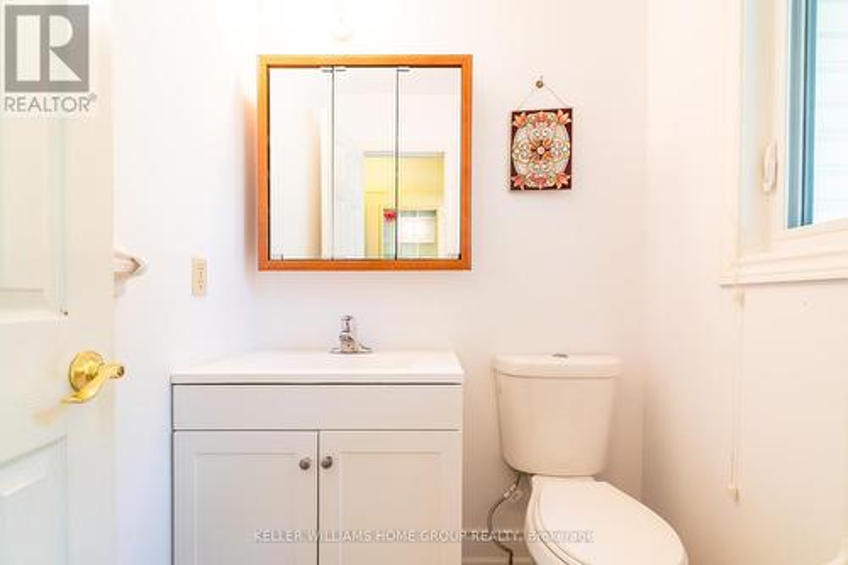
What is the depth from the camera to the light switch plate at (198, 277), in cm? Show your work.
Edges: (199, 257), (199, 297)
Physical size across the line of sight ≈ 11.2 cm
Size in the image = 297 - 257 = 40 px
Focal length ≈ 440 px
Depth = focal length × physical size / size in the image = 440 × 11.2 / 40 = 123.2 cm
